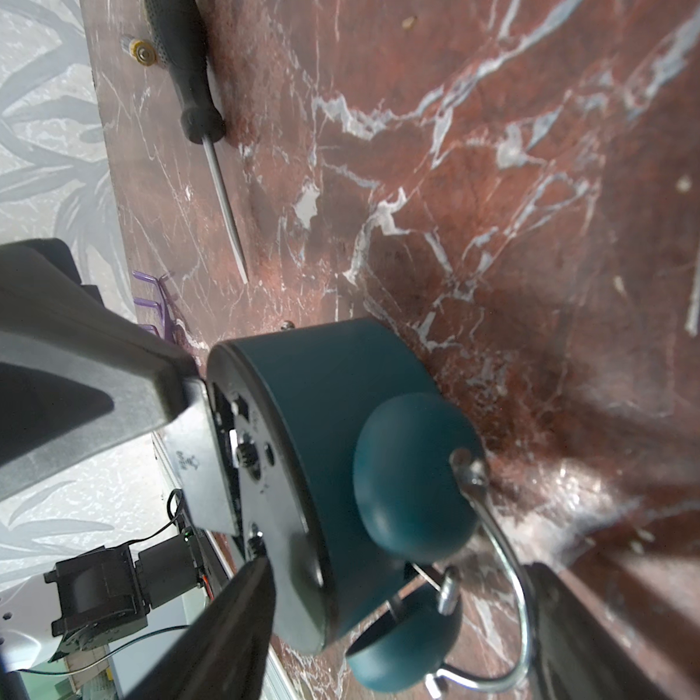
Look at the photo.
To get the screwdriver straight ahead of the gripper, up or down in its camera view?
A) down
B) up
B)
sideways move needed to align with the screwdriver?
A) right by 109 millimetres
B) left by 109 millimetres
B)
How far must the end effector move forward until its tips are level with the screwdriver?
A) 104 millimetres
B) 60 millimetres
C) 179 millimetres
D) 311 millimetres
C)
